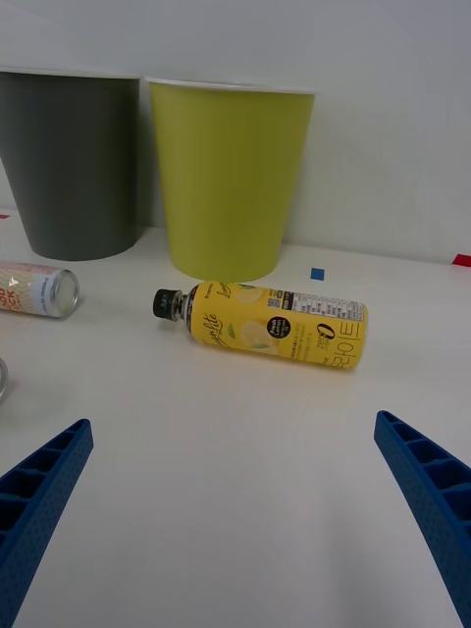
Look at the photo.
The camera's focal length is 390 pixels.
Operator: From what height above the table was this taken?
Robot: It's 0.241m up.
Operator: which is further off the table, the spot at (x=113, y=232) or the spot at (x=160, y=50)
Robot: It's the spot at (x=160, y=50).
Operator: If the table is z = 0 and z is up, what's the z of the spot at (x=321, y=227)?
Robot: Its height is 0.032m.
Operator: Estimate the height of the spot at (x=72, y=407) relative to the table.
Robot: It's 0.000m up.
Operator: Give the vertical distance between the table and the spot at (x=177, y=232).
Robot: Its height is 0.057m.
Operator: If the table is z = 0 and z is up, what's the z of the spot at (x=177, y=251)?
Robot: Its height is 0.028m.
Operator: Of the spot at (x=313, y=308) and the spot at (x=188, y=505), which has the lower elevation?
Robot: The spot at (x=188, y=505) is lower.
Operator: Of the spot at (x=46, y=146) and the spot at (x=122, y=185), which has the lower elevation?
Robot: It's the spot at (x=122, y=185).
